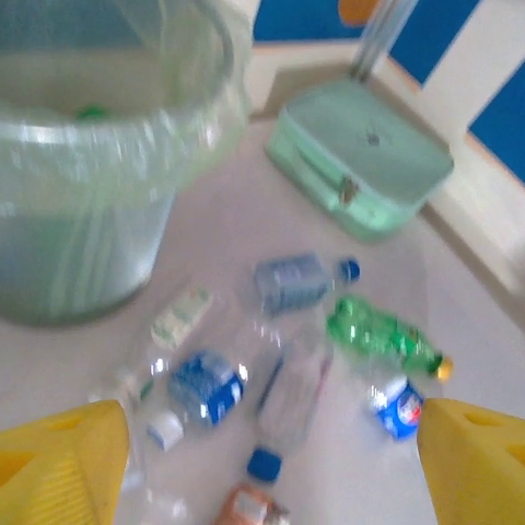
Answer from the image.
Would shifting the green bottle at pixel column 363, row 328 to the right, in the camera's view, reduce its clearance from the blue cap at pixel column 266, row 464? No
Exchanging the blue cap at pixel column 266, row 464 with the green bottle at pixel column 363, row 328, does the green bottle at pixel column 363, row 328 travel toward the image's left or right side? Left
